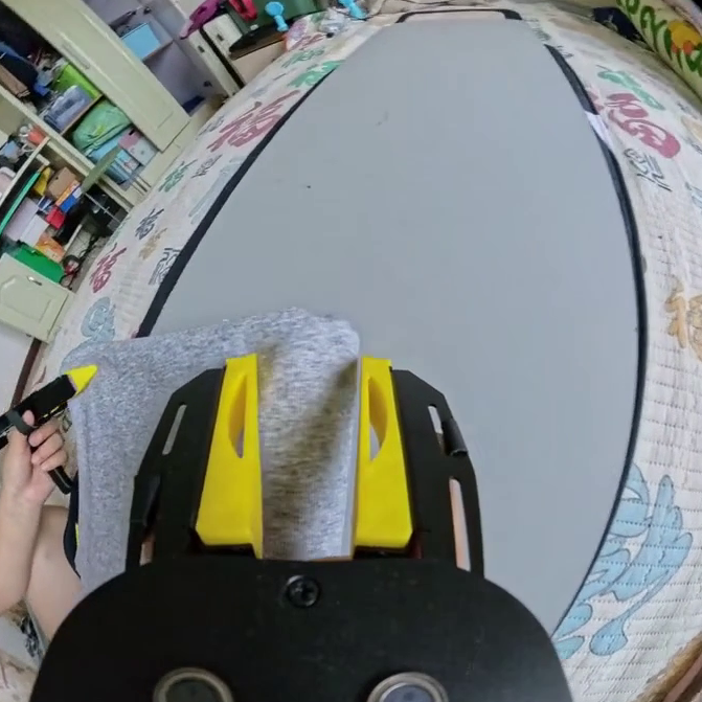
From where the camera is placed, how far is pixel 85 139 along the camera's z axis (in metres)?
1.52

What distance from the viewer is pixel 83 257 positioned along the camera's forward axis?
90.06 inches

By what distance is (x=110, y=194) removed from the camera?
1875mm

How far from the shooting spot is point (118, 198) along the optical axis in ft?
6.41

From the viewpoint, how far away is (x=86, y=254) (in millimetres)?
2305

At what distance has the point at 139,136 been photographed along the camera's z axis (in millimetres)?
1943

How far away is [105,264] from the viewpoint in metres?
0.52

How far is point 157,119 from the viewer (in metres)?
1.95

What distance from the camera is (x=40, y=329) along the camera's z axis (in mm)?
1704
